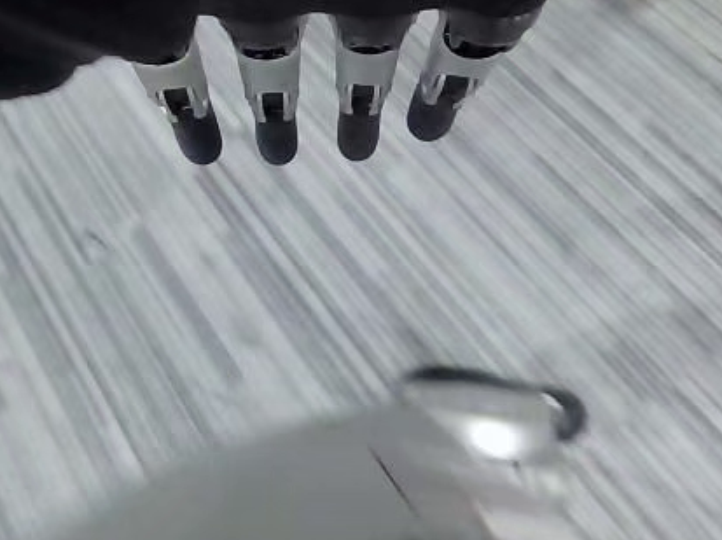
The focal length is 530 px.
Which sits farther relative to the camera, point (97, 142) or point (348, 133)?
point (97, 142)

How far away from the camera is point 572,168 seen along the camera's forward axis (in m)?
0.601

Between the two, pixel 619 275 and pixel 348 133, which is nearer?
pixel 348 133

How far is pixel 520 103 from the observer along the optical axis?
621 millimetres

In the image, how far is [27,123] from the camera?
787 mm

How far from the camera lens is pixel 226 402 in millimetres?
624

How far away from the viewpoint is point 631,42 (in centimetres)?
62.1

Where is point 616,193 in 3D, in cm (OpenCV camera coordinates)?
(26.4, -8.1, 58.9)

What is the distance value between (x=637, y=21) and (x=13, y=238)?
0.882 meters

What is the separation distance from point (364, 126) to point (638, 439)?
19.15 inches

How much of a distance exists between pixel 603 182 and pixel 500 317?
7.13 inches

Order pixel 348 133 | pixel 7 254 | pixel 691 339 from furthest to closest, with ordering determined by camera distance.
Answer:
pixel 7 254, pixel 691 339, pixel 348 133

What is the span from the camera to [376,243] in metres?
0.612

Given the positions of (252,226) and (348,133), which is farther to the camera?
(252,226)

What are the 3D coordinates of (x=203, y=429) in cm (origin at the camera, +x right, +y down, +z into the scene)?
(-19.1, 19.3, 62.6)

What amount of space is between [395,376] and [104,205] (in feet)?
1.550

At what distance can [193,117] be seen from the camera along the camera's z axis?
0.527ft

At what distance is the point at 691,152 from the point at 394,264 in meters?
0.324

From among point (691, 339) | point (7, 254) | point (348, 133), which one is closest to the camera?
point (348, 133)

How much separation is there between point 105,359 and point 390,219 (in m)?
0.419

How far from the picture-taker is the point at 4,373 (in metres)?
0.718

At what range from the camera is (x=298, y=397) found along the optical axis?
0.609 m

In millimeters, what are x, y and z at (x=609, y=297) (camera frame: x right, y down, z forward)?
(247, 28, 567)
